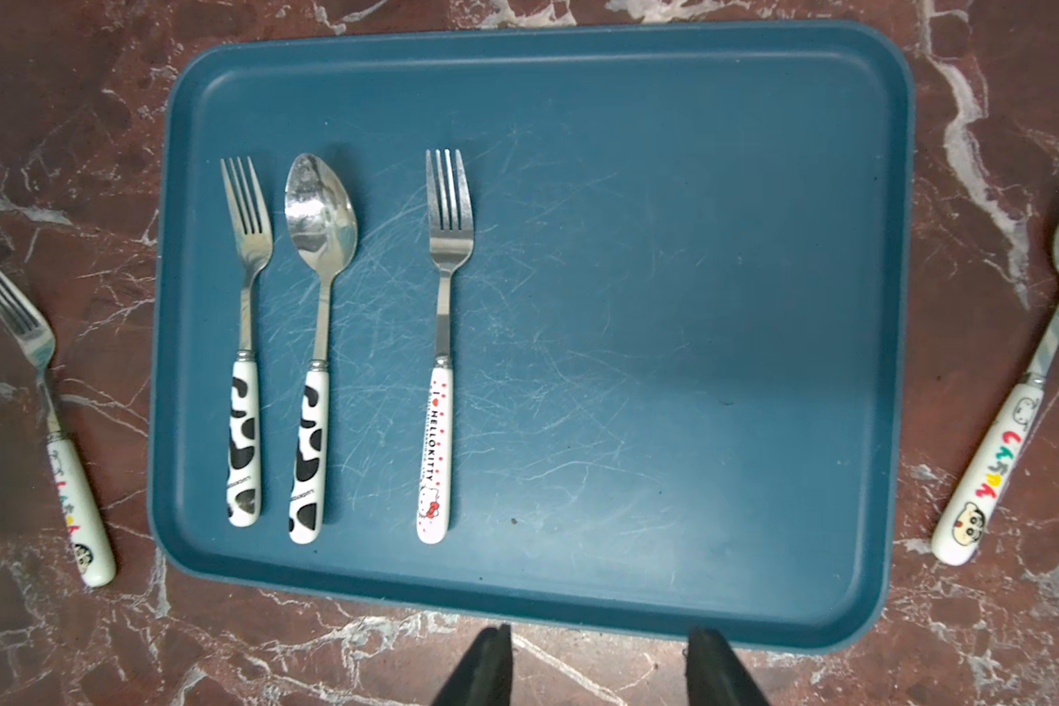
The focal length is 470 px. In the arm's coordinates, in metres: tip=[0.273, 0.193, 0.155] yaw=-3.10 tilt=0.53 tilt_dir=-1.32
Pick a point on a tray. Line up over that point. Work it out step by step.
Tray: at (678, 289)
Spot straight below the gripper: (633, 514)
Gap right in the picture ≈ 0.022 m
Gap up in the picture ≈ 0.102 m
Picture right, in the arm's axes = (cos(yaw), sin(yaw)) = (cos(-3.10), sin(-3.10)) = (-0.999, -0.042)
Picture up, in the arm's axes = (-sin(yaw), cos(yaw)) = (0.042, -0.999)
Move = gap right · picture right + gap up · picture up = 0.022 · (-0.999, -0.042) + 0.102 · (0.042, -0.999) = (-0.018, -0.103) m
Goal = tip + move = (0.273, 0.193) + (-0.018, -0.103) = (0.255, 0.090) m
Length of the move = √((-0.018)² + (-0.103)²) = 0.105 m
Lined up to begin with (within 0.02 m)? 0.105 ≥ 0.02, so no
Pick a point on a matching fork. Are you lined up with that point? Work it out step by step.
Matching fork: at (447, 181)
Spot straight below the gripper: (633, 514)
Gap right in the picture ≈ -0.095 m
Gap up in the picture ≈ 0.156 m
Picture right, in the arm's axes = (cos(yaw), sin(yaw)) = (cos(-3.10), sin(-3.10)) = (-0.999, -0.042)
Picture up, in the arm's axes = (-sin(yaw), cos(yaw)) = (0.042, -0.999)
Move = gap right · picture right + gap up · picture up = -0.095 · (-0.999, -0.042) + 0.156 · (0.042, -0.999) = (0.101, -0.152) m
Goal = tip + move = (0.273, 0.193) + (0.101, -0.152) = (0.374, 0.041) m
Length of the move = √(0.101² + (-0.152)²) = 0.182 m
Lined up (within 0.02 m)? 0.182 ≥ 0.02, so no
